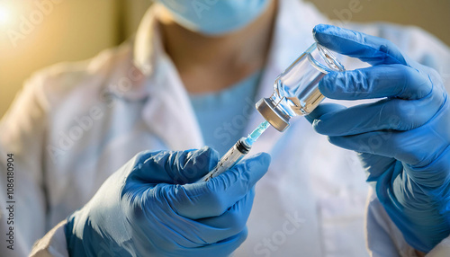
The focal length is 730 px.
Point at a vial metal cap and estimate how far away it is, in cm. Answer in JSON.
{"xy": [273, 114], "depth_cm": 42.4}
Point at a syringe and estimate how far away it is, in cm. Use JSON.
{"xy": [236, 152], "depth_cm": 42.8}
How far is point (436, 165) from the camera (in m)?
0.43
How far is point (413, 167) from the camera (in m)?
0.43
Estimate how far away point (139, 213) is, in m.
0.42
